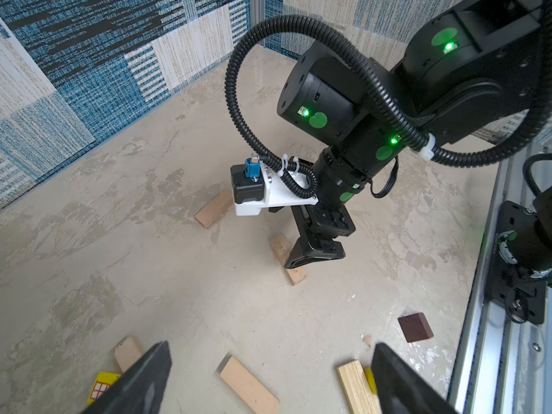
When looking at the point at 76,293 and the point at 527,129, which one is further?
the point at 76,293

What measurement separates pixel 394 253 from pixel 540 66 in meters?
0.295

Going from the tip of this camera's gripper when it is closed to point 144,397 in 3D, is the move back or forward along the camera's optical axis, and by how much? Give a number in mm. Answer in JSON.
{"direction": "back", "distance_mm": 20}

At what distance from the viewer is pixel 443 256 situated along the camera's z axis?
39.2cm

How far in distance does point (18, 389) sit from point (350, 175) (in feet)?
1.515

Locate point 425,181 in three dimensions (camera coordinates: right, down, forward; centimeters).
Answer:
(29.7, -4.9, 46.8)

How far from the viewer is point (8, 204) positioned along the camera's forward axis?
1.395 feet

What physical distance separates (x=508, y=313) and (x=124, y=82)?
0.796 m

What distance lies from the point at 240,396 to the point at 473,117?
34.3cm

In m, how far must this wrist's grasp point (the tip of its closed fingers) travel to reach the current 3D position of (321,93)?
0.167

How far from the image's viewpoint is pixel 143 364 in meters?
0.077

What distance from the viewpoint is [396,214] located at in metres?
0.429

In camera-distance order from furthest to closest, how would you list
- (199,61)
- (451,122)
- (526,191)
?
(199,61) → (526,191) → (451,122)

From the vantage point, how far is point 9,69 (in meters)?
0.350

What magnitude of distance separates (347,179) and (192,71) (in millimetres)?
585

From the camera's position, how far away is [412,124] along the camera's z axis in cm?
16.5

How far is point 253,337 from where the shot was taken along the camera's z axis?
1.059ft

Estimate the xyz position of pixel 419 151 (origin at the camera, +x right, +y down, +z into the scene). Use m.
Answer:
(0.109, -0.040, 0.177)

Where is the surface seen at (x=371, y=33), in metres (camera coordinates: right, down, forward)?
(0.238, -0.404, 0.569)

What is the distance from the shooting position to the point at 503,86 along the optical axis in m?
0.154

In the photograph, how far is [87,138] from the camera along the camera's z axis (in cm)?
48.9

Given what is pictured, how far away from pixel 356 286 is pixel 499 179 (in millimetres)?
386

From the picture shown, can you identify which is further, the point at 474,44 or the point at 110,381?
the point at 110,381

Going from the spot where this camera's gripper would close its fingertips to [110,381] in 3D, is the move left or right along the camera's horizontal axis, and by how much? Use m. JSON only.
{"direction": "left", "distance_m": 0.194}

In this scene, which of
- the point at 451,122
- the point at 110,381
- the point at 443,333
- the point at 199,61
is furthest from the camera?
the point at 199,61

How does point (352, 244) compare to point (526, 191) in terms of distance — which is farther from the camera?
point (526, 191)

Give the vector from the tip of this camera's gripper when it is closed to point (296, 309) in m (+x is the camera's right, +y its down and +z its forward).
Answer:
(0.032, 0.090, 0.247)
